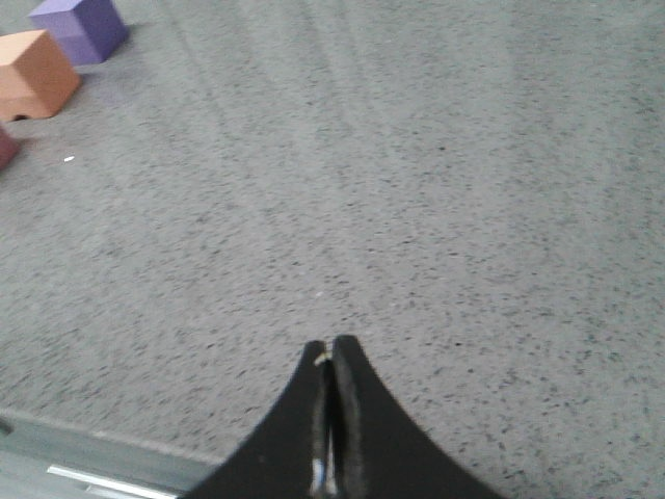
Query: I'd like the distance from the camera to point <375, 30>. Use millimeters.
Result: Point <375, 30> sits about 463 mm away.
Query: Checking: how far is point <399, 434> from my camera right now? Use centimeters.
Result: It's 7.5 cm away.
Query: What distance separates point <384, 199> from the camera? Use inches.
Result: Around 12.6 in.
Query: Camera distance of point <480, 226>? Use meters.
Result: Roughly 0.289 m.
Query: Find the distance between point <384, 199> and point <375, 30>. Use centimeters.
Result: Close to 21.6 cm.
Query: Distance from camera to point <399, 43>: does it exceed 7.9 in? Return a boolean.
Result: True
